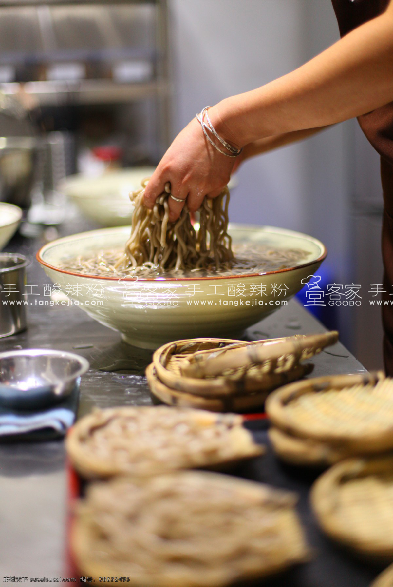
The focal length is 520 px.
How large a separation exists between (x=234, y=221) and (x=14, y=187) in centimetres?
231

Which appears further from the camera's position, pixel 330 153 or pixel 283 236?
pixel 330 153

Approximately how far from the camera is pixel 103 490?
17.4 inches

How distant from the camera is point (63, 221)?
2340 mm

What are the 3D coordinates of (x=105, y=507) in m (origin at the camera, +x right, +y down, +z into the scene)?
(-0.07, 0.17, 0.43)

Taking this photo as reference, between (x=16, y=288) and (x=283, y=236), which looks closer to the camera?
(x=16, y=288)

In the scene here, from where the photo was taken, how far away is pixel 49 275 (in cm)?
98

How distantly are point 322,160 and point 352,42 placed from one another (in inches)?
137

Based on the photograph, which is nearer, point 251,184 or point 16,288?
point 16,288

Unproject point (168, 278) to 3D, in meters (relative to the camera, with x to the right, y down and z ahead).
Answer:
(-0.05, -0.03, 0.92)

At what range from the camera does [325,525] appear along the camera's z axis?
1.39ft

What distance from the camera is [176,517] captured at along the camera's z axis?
416 mm

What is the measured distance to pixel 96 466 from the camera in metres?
0.46

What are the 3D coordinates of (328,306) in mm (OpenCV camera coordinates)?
(909, 93, 3604)

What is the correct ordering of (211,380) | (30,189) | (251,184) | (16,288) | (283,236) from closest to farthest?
1. (211,380)
2. (16,288)
3. (283,236)
4. (30,189)
5. (251,184)

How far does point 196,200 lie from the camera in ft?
3.26

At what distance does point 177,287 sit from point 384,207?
664mm

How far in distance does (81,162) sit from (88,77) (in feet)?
2.22

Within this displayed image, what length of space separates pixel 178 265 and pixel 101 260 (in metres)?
0.17

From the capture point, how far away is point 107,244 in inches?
48.8

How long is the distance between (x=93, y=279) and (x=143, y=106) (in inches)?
157

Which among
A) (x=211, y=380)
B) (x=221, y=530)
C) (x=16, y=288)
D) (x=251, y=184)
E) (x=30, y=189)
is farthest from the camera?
(x=251, y=184)

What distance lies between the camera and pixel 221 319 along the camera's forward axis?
90 centimetres
